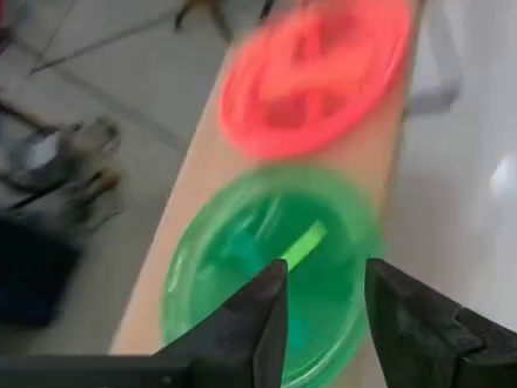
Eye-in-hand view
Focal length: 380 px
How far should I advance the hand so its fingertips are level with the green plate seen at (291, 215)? 134mm
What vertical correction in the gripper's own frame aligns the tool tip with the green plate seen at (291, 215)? down: 29mm
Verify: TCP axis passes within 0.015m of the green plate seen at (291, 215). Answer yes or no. no
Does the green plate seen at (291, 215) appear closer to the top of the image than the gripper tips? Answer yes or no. yes
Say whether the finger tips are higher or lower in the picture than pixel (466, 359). higher
